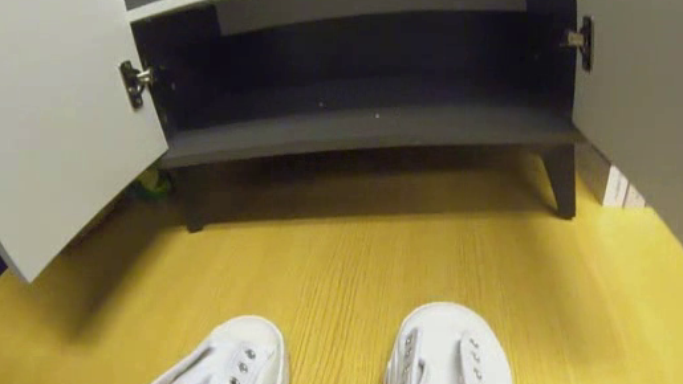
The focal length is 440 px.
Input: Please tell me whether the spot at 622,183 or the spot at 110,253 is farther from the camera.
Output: the spot at 110,253
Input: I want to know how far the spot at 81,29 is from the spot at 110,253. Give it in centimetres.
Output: around 35.6cm
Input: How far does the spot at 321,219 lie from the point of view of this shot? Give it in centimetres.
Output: around 53.3cm
